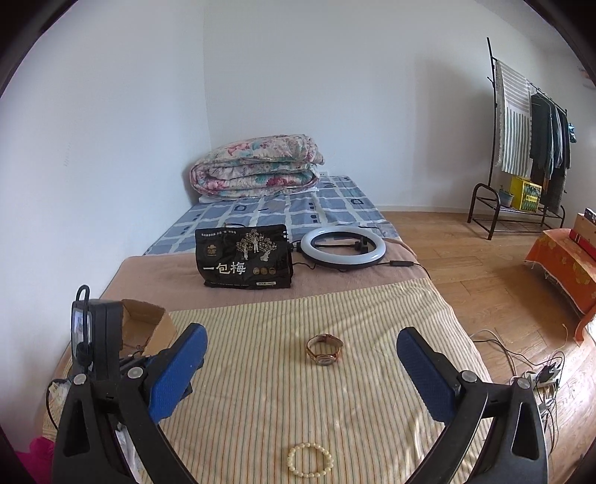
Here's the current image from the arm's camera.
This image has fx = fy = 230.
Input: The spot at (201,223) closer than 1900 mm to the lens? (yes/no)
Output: yes
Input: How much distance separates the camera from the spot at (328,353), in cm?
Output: 38.0 cm
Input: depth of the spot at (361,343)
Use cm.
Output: 39.3 cm
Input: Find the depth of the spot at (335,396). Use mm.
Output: 310 mm
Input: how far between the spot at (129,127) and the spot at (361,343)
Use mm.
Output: 1071 mm
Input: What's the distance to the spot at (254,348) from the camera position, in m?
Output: 0.399 m
